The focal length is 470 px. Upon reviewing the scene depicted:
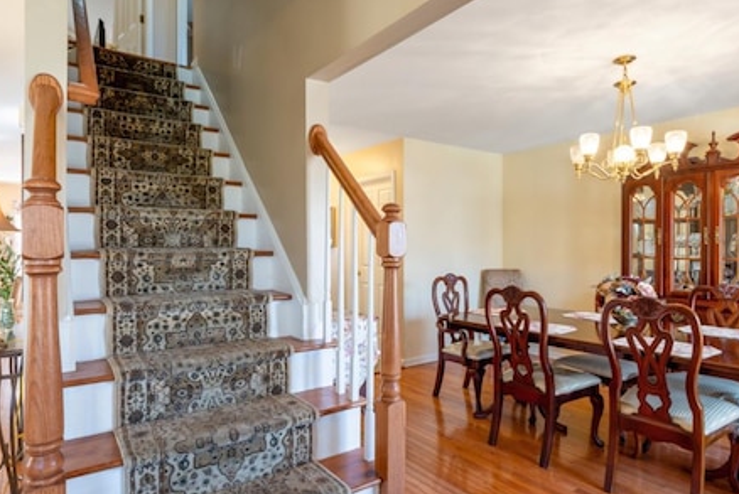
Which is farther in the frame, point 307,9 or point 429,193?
point 429,193

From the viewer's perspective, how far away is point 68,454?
1.50 metres

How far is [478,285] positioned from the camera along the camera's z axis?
5.50 metres

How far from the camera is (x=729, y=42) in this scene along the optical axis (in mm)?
2591

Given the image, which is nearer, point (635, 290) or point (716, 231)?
point (635, 290)

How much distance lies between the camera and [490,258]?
561 cm

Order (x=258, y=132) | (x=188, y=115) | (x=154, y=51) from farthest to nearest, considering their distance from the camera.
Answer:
(x=154, y=51) → (x=188, y=115) → (x=258, y=132)

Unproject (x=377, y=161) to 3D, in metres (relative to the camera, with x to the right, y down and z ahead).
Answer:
(0.10, -0.98, 5.35)

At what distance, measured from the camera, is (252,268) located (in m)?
2.43

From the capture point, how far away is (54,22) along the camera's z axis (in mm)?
1707

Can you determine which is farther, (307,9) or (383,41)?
(307,9)

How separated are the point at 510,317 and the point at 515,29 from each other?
1653 mm

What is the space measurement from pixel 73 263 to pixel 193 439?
1019mm

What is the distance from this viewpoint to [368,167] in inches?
217

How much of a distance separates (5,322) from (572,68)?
3.56 meters

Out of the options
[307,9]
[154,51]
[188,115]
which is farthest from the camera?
[154,51]

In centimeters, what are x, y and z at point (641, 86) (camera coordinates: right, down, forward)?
(194, -114, 328)

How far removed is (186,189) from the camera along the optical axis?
266cm

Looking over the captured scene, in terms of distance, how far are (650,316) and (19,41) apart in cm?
382

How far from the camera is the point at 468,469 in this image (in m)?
2.62

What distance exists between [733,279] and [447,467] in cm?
270

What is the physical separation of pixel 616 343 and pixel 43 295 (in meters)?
2.53

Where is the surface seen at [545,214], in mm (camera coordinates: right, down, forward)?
(1970, -356, 5160)
